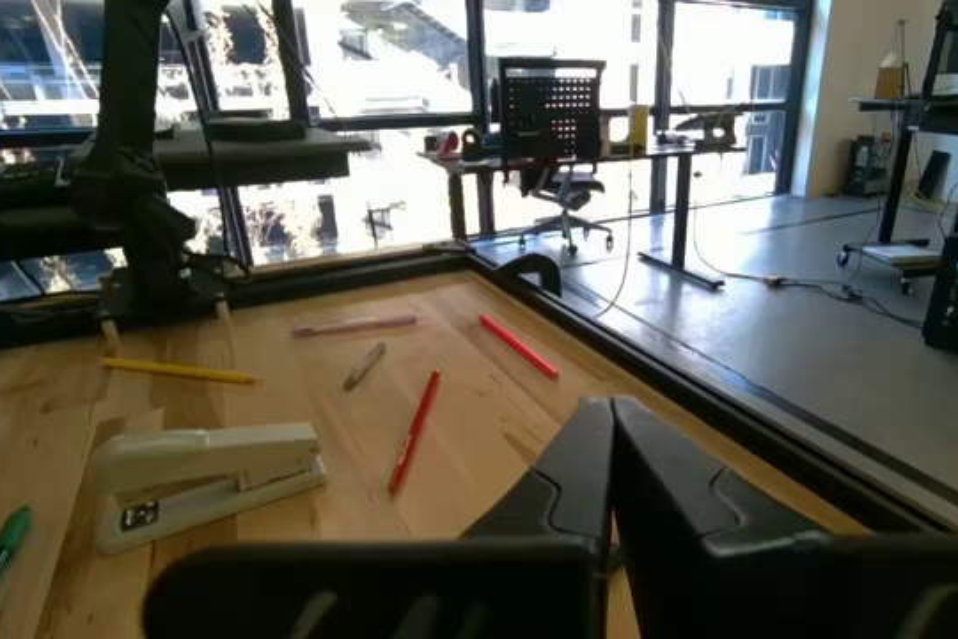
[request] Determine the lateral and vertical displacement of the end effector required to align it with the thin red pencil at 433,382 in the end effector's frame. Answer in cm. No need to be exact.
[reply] Left by 12 cm, down by 17 cm
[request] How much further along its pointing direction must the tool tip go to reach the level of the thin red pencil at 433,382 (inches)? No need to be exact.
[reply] 14 in
